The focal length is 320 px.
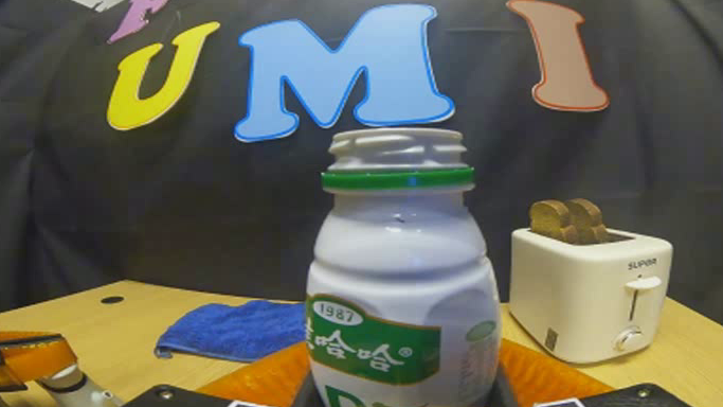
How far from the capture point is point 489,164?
449 millimetres

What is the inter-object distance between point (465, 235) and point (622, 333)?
0.298 m

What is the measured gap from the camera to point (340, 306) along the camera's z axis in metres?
0.079

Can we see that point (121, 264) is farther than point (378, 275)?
Yes

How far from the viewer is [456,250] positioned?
0.079 meters

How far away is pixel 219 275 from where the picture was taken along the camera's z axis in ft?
1.769

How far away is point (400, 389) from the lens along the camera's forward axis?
75mm

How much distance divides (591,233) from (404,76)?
0.361 m

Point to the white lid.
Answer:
(76, 399)

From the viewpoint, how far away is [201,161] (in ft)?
1.705

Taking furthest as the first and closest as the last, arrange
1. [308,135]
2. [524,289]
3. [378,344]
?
1. [308,135]
2. [524,289]
3. [378,344]

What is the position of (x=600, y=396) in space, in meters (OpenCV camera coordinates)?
(0.071, 0.063, 0.054)

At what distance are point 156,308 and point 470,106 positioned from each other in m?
0.655

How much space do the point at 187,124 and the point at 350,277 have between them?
1.909 ft

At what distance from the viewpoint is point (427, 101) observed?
45.3 cm

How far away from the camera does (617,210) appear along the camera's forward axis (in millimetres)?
411

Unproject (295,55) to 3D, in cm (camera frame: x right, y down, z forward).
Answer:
(-11.4, -28.6, 47.6)

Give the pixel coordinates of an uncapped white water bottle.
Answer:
(399, 269)

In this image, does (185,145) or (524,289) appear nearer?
(524,289)
